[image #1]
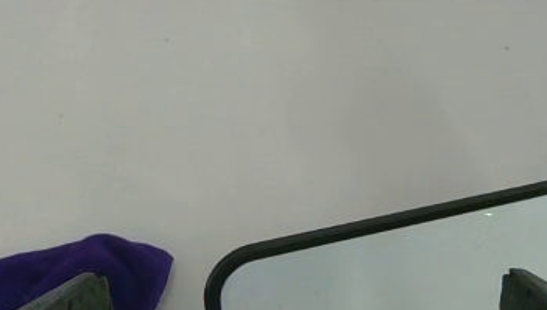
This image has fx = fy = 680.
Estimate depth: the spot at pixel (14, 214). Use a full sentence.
From where the picture was taken, the spot at pixel (14, 214) is about 469 millimetres away.
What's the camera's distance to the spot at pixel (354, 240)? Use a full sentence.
The photo places the spot at pixel (354, 240) at a depth of 260 millimetres.
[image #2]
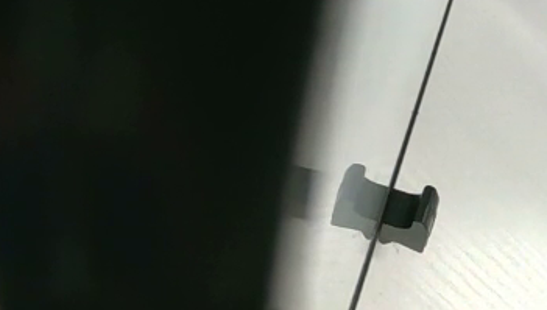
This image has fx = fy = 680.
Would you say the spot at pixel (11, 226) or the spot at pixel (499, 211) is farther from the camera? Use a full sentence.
Given the spot at pixel (11, 226) and the spot at pixel (499, 211), the farther one from the lens is the spot at pixel (499, 211).
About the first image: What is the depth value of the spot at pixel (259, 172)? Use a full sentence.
The depth of the spot at pixel (259, 172) is 524 millimetres.
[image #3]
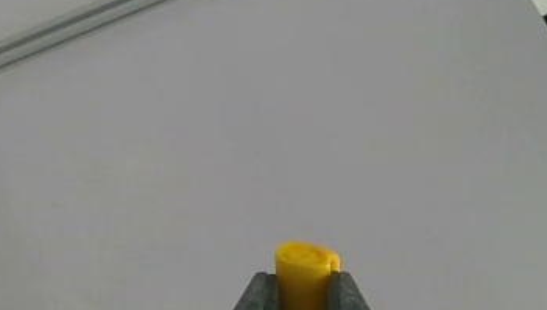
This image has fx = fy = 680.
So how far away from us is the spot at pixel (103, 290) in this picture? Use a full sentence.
Looking through the camera, the spot at pixel (103, 290) is about 867 millimetres away.
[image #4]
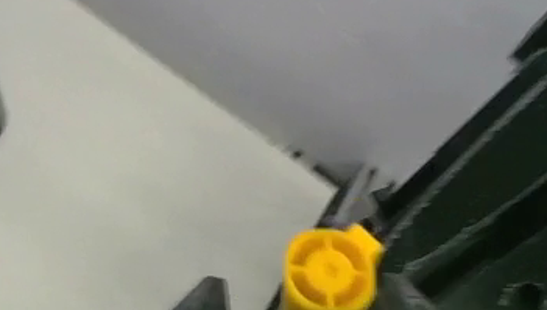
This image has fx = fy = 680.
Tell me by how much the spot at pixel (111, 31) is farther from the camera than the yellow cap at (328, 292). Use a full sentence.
Relative to the yellow cap at (328, 292), the spot at pixel (111, 31) is further back by 711 millimetres.
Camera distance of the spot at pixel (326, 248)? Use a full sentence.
Along the camera's viewing axis, the spot at pixel (326, 248) is 91 millimetres out.
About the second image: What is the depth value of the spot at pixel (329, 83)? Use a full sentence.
The camera is separated from the spot at pixel (329, 83) by 234 millimetres.
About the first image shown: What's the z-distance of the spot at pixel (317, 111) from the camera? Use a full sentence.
The estimated depth of the spot at pixel (317, 111) from the camera is 573 millimetres.
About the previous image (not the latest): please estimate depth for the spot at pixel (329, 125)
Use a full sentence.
The photo places the spot at pixel (329, 125) at a depth of 905 millimetres.
